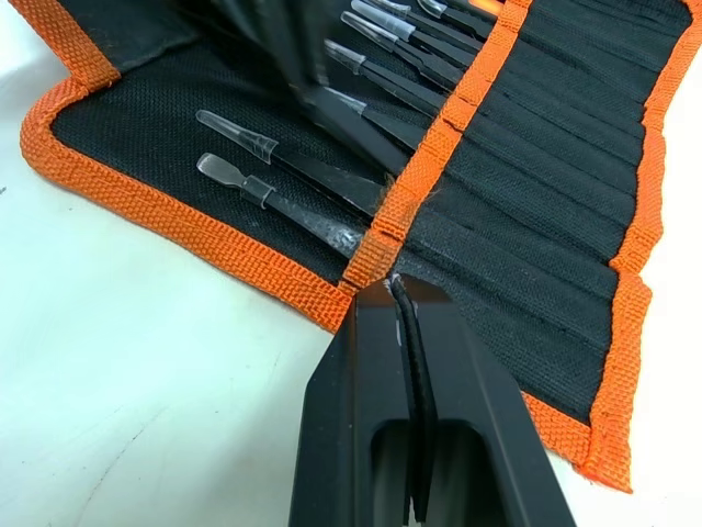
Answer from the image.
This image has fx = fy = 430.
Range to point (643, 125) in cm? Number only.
15.9

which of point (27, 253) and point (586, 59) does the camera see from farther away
point (586, 59)

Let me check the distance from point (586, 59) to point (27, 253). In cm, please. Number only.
20.0

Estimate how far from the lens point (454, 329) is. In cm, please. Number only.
7.1

